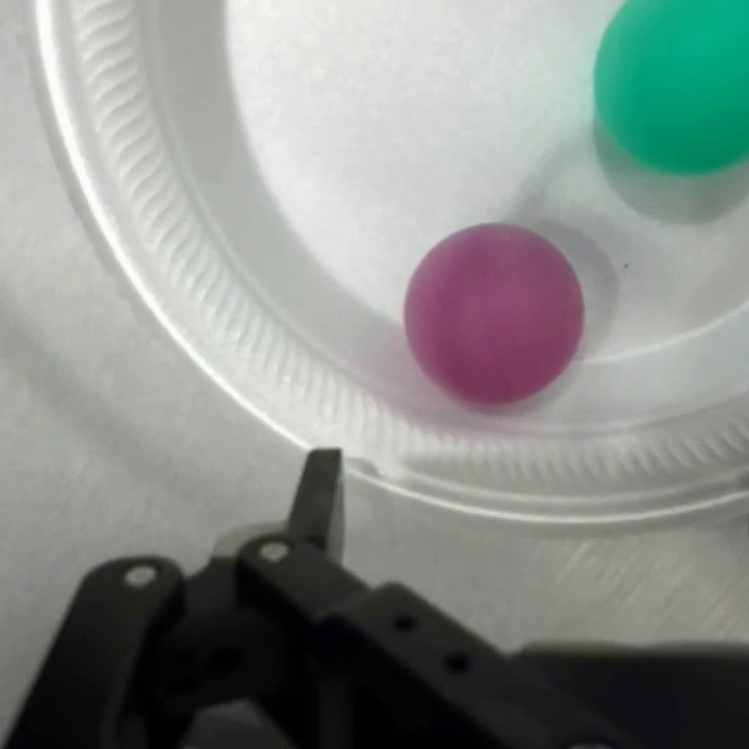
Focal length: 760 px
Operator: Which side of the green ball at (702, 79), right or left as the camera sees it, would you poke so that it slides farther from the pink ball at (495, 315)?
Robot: Left.
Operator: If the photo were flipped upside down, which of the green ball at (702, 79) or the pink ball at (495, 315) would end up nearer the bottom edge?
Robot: The green ball.
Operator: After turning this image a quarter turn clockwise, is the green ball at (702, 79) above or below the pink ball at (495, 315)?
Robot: Below.
